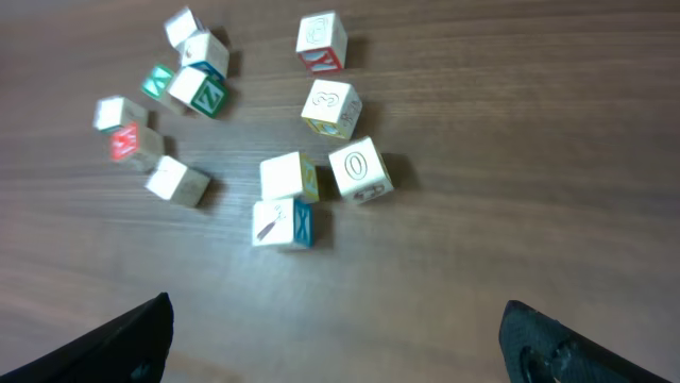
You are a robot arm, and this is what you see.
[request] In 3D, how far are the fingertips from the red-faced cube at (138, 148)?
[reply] 28.7 cm
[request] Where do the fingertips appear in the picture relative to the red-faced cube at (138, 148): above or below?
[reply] below
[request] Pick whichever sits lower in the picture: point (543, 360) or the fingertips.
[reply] point (543, 360)
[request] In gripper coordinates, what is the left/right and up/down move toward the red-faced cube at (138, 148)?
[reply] left by 18.0 cm / down by 2.2 cm
